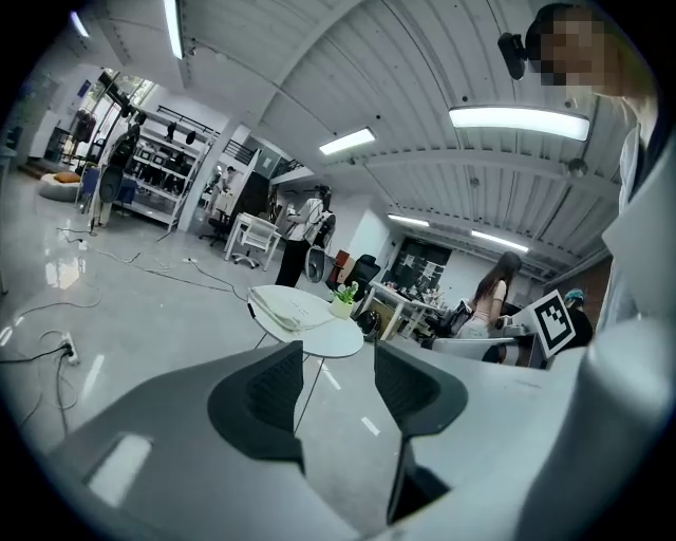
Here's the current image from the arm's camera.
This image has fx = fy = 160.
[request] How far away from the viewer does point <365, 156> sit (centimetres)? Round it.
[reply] 271cm from the camera.
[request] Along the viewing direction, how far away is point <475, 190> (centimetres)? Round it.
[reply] It's roughly 203cm from the lens.
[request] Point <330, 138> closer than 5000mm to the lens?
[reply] yes
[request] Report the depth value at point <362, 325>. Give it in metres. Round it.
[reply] Depth: 2.01m.
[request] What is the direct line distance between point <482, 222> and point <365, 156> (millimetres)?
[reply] About 2788mm apart.
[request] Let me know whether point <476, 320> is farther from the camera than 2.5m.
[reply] no
